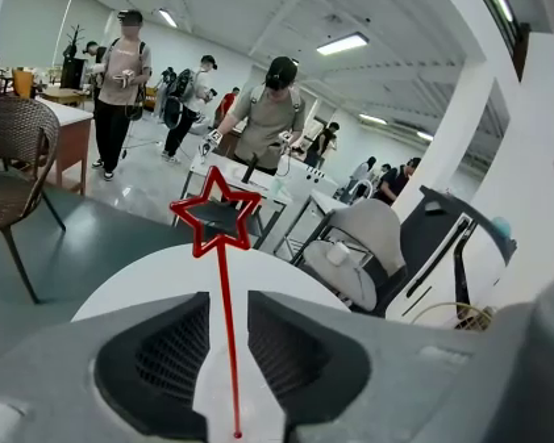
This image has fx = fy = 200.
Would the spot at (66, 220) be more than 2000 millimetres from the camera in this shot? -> no
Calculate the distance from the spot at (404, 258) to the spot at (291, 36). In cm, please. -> ~435.5 centimetres
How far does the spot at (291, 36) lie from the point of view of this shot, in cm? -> ~308.2 centimetres
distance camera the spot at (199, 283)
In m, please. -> ~0.302 metres
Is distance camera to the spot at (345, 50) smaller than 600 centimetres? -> yes
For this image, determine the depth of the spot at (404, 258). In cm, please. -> ~126.4 centimetres
